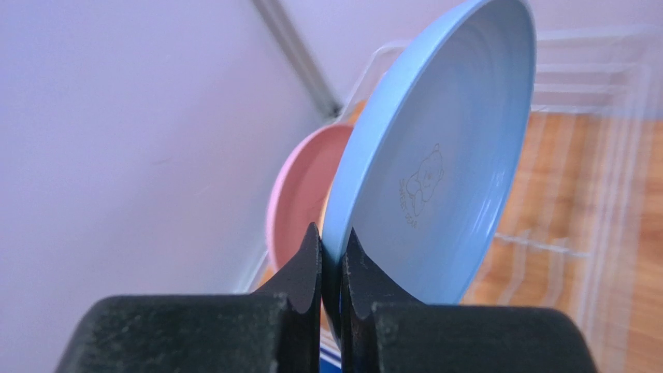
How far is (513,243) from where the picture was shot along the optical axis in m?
0.389

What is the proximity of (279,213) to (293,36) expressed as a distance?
14.31 inches

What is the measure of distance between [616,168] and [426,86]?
0.380m

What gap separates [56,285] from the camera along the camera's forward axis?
14.24 inches

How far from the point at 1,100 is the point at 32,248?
146mm

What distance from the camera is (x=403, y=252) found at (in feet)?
0.604

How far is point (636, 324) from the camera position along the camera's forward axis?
0.311 metres

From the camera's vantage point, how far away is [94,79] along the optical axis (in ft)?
1.161

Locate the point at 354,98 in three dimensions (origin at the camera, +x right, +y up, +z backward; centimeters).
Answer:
(3.2, 16.3, -60.0)

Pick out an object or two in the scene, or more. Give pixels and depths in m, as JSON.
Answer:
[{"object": "pink plate", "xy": [300, 194], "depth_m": 0.363}, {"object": "blue plate", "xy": [444, 147], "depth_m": 0.180}]

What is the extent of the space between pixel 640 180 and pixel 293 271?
452 mm

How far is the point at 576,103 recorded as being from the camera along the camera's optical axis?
424mm

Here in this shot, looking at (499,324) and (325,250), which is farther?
(325,250)

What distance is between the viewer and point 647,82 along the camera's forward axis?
0.372 m

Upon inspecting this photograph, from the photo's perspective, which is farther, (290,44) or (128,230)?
(290,44)

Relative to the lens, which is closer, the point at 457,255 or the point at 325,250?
the point at 325,250

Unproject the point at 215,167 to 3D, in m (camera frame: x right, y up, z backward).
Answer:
(-0.181, 0.034, -0.502)

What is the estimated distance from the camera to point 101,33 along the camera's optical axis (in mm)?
352
